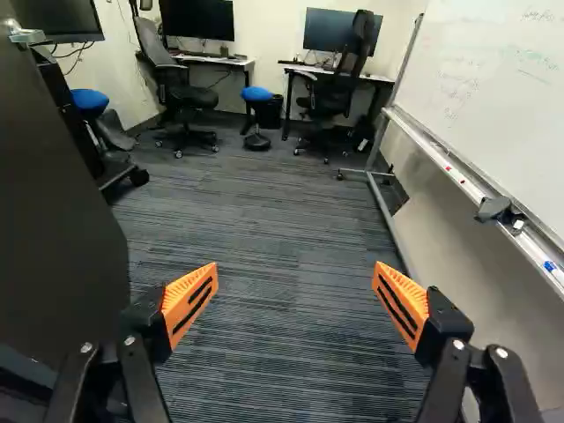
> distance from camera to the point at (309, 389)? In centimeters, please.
81.7 cm
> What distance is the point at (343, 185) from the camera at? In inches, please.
79.0 in
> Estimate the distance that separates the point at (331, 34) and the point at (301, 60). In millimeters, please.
462 mm
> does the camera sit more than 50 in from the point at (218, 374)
no
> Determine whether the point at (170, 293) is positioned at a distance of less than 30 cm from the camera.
yes
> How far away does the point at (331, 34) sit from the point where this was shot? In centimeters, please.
226.6 cm
